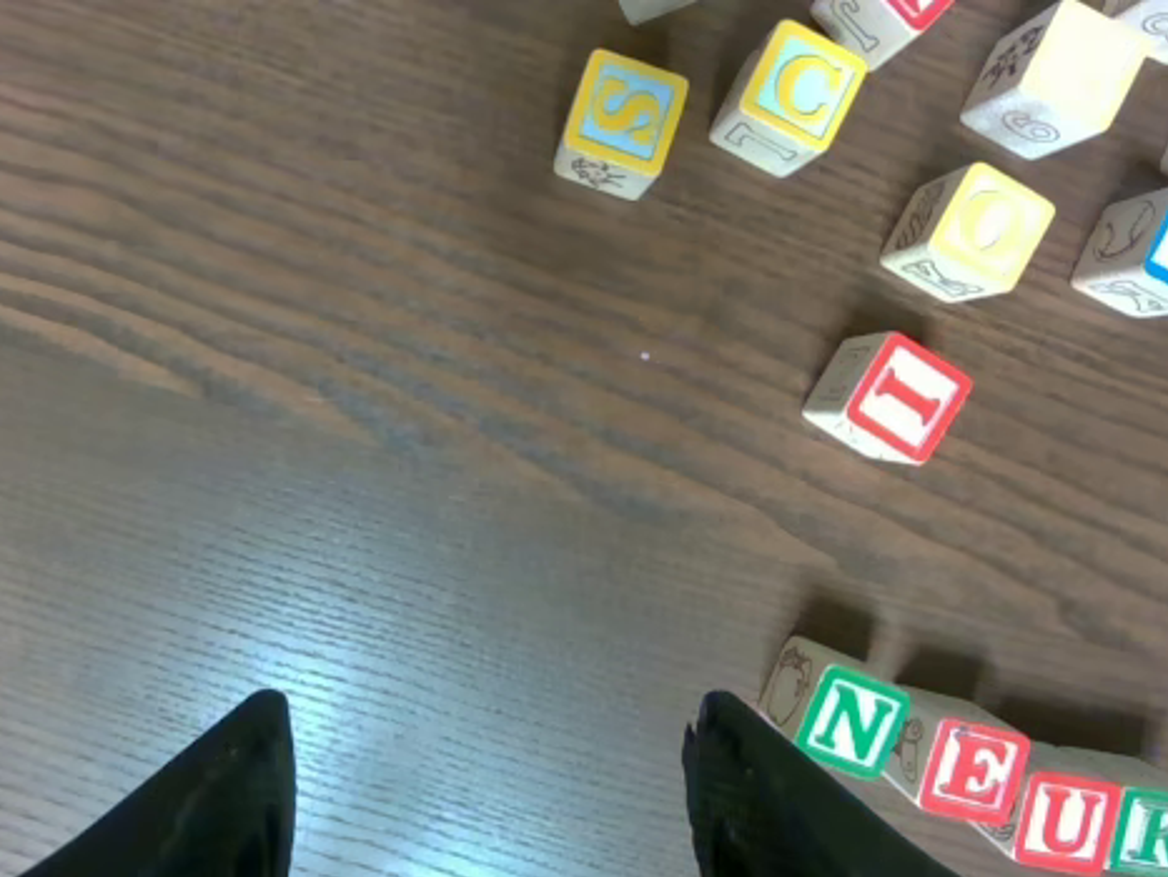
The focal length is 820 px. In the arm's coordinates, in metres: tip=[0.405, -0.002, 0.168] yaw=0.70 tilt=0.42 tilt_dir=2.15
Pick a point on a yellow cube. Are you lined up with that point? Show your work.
Yellow cube: pixel (966, 236)
Spot straight below the gripper: (452, 533)
Error right in the image ≈ 0.150 m
Error up in the image ≈ 0.094 m
Image right, in the arm's axes = (cos(yaw), sin(yaw)) = (cos(0.70), sin(0.70)) = (0.765, 0.644)
Image up, in the arm's axes = (-sin(yaw), cos(yaw)) = (-0.644, 0.765)
Move = error right * image right + error up * image up = 0.150 * (0.765, 0.644) + 0.094 * (-0.644, 0.765) = (0.054, 0.169) m
Target = tip + move = (0.405, -0.002) + (0.054, 0.169) = (0.459, 0.167) m
Length of the move = sqrt(0.054^2 + 0.169^2) = 0.177 m
Lined up (within 0.02 m)? 0.177 >= 0.02, so no
